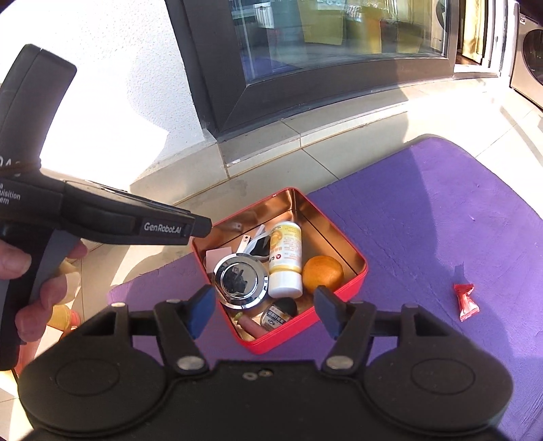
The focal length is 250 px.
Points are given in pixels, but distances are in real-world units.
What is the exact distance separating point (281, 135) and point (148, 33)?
0.385m

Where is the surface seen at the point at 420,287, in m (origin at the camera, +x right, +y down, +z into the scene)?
(0.232, 0.083, 0.323)

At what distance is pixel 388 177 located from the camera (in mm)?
472

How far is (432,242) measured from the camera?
36.4 cm

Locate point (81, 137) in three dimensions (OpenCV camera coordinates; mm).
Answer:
(-334, -170, 346)

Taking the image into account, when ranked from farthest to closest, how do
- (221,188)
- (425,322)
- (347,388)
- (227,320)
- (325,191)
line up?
(221,188), (325,191), (227,320), (425,322), (347,388)

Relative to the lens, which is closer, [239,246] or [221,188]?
[239,246]

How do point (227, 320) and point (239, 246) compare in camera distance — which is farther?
point (239, 246)

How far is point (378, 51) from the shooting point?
0.631m

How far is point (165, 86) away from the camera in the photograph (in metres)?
0.370

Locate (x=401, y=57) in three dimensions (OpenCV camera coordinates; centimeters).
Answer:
(47.4, -61.1, 63.5)

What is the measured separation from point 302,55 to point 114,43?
0.479 meters

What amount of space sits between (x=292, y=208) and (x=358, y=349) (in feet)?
1.238

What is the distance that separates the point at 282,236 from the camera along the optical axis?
0.352 meters

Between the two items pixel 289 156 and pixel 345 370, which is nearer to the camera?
pixel 345 370

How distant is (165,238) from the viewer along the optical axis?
4.83 inches

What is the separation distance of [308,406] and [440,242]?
1.419ft

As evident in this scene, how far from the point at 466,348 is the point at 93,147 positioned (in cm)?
53.2

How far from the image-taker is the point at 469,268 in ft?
1.050

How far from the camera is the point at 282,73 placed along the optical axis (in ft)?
1.778

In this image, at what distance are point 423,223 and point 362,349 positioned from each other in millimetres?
419

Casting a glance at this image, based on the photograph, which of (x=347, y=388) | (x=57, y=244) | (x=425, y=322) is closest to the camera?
(x=347, y=388)

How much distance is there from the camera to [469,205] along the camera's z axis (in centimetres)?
39.6
